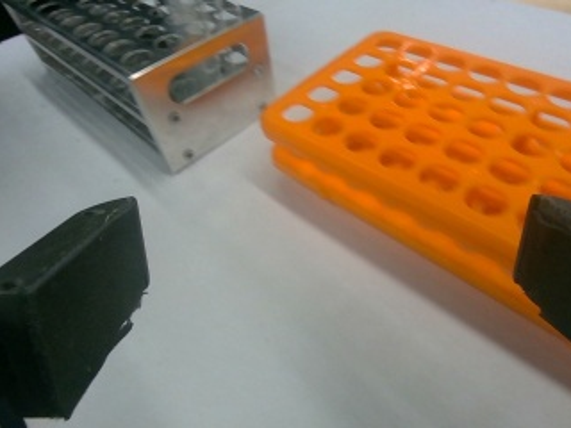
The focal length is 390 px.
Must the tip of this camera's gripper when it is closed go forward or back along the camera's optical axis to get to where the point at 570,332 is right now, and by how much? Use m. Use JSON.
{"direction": "back", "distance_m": 0.037}

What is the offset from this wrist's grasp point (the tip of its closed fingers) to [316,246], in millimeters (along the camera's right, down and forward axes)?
(4, 12, 107)

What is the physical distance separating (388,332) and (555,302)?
0.112m

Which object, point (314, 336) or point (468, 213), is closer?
point (468, 213)

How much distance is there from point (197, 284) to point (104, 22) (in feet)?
0.654

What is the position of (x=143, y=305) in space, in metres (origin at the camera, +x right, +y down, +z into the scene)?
(-0.075, 0.049, 0.210)

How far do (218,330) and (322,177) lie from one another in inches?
3.81

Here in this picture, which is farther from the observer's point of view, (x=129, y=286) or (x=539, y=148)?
(x=539, y=148)

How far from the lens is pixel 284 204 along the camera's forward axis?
0.243 metres

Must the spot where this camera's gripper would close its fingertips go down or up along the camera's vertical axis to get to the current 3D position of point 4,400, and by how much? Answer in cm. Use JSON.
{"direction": "down", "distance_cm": 2.3}

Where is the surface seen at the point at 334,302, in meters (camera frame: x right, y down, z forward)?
(0.025, 0.045, 0.196)

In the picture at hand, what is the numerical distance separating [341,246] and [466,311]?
0.071 meters

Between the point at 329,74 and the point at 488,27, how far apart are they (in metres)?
0.210

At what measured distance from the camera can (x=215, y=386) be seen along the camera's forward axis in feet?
0.583

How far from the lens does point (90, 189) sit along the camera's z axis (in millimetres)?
277

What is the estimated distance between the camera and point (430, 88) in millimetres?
220

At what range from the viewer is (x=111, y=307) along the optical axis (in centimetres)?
7.7

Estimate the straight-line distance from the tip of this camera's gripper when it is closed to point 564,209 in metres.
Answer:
0.057

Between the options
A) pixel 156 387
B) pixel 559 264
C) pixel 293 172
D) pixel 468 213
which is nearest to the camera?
pixel 559 264

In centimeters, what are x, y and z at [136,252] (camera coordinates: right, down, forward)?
(-3.2, 0.8, 8.5)

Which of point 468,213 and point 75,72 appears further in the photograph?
point 75,72

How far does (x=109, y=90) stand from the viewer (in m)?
0.268

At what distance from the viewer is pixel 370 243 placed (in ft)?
0.707

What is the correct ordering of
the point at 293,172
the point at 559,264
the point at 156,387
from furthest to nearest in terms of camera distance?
1. the point at 293,172
2. the point at 156,387
3. the point at 559,264

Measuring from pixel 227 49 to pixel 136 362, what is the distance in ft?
0.645

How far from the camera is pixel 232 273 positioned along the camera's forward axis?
215 mm

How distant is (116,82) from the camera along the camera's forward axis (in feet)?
0.828
